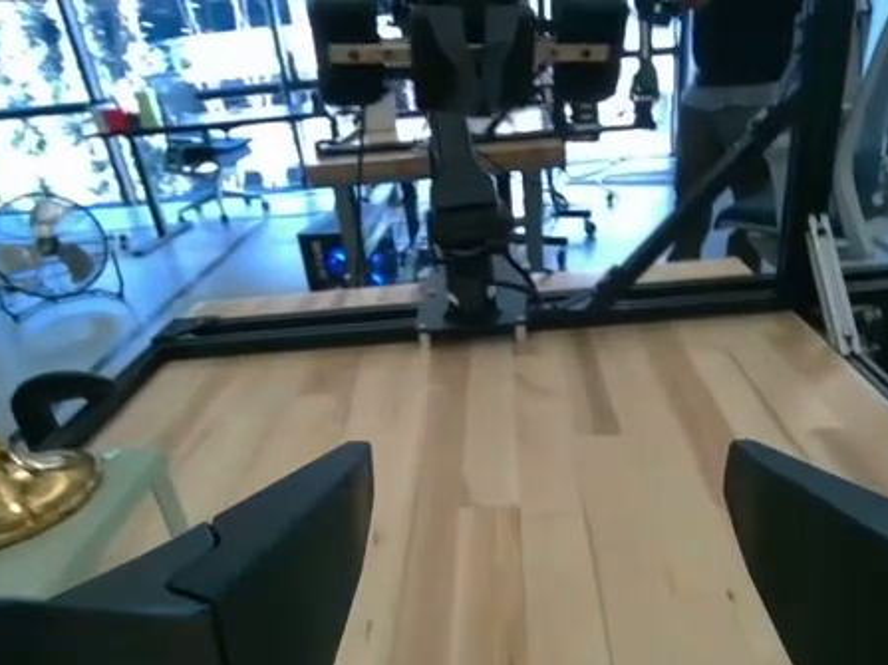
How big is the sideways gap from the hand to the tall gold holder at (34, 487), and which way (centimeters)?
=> 22.3 to the left
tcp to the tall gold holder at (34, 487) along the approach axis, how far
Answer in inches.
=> 6.3
